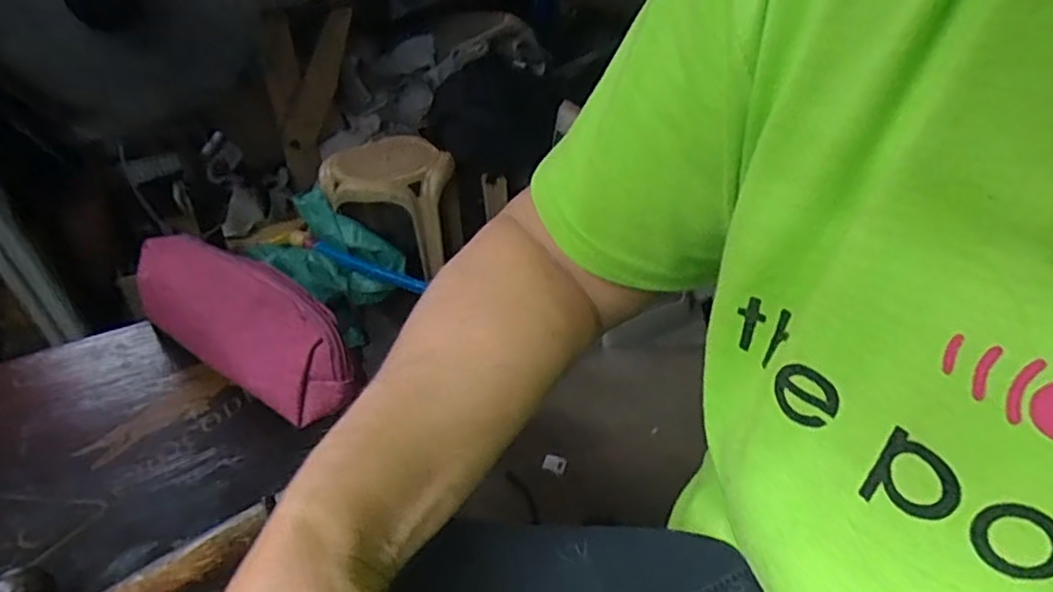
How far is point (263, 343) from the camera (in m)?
0.436
